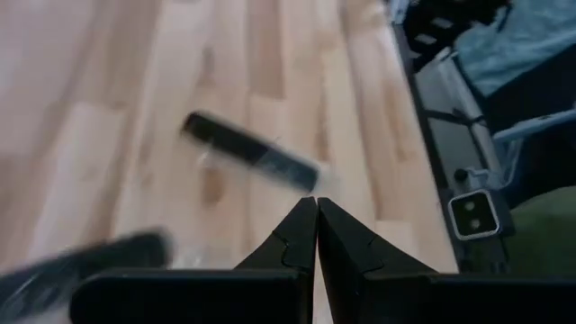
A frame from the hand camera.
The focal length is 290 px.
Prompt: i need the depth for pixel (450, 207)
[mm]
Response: 311

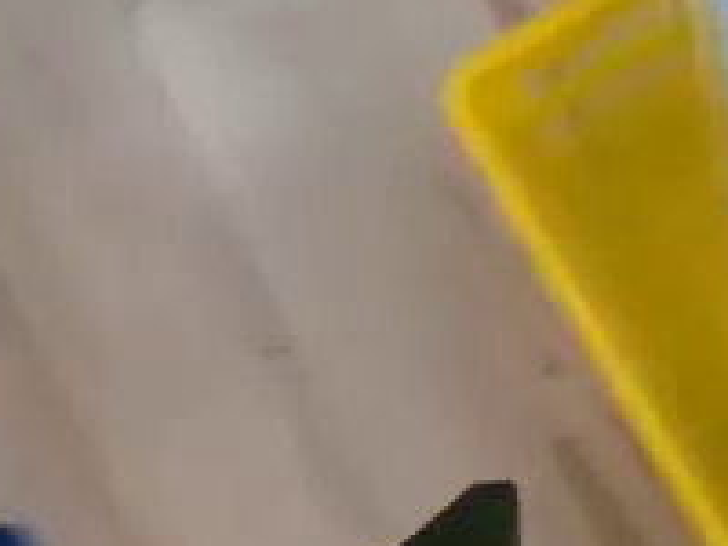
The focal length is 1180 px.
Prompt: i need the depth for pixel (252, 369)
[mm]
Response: 316

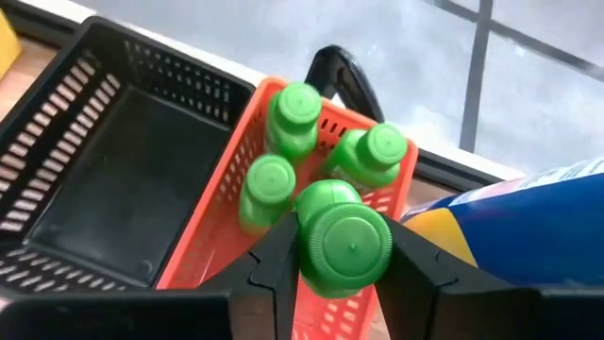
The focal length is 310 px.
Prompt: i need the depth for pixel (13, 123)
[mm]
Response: 159

